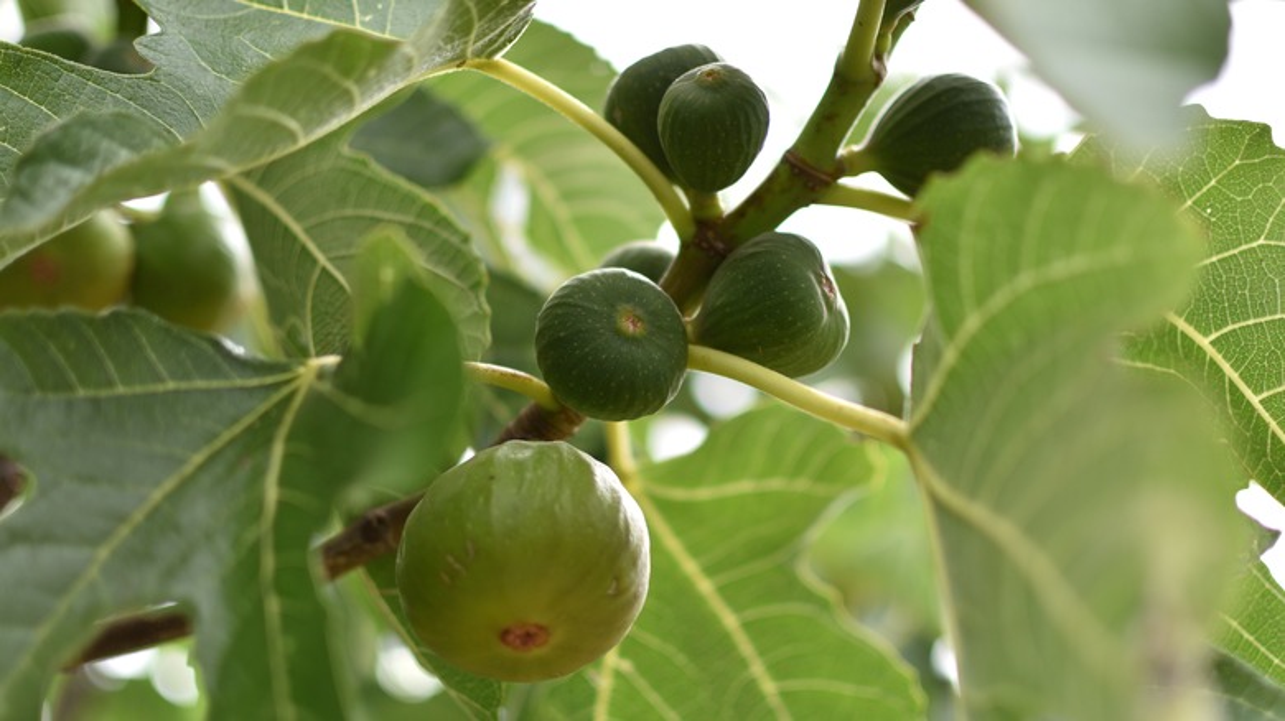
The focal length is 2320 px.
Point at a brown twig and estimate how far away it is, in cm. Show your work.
Pixel: (336, 552)
Endpoints: (70, 665), (584, 418)
Apparent span = √((584 − 70)² + (665 − 418)²) = 570 px
Actual span ≈ 10.9 cm
Distance = focal length × actual span ÷ apparent span = 2320 × 10.9 ÷ 570 = 44.4 cm
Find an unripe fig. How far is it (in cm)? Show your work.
Pixel: (523, 563)
Endpoints: (404, 603), (644, 520)
Apparent span = √((644 − 404)² + (603 − 520)²) = 254 px
Actual span ≈ 4.4 cm
Distance = focal length × actual span ÷ apparent span = 2320 × 4.4 ÷ 254 = 40.2 cm
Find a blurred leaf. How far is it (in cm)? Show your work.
Pixel: (330, 236)
Endpoints: (228, 186), (485, 298)
Apparent span = √((485 − 228)² + (298 − 186)²) = 280 px
Actual span ≈ 5.5 cm
Distance = focal length × actual span ÷ apparent span = 2320 × 5.5 ÷ 280 = 45.6 cm
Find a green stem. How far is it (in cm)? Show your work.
Pixel: (595, 130)
Endpoints: (476, 58), (694, 223)
Apparent span = √((694 − 476)² + (223 − 58)²) = 273 px
Actual span ≈ 5.3 cm
Distance = focal length × actual span ÷ apparent span = 2320 × 5.3 ÷ 273 = 45.0 cm
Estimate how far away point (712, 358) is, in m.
0.431
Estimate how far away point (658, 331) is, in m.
0.421
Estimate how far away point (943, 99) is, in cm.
44.1
